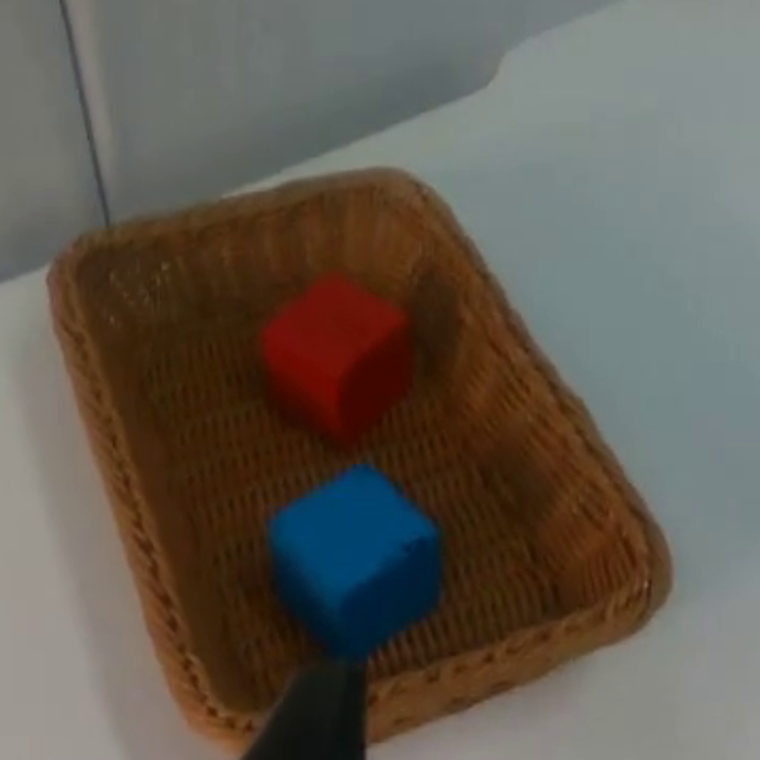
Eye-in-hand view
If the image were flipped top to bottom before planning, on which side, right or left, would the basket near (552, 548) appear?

right

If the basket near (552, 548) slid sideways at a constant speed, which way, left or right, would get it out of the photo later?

left

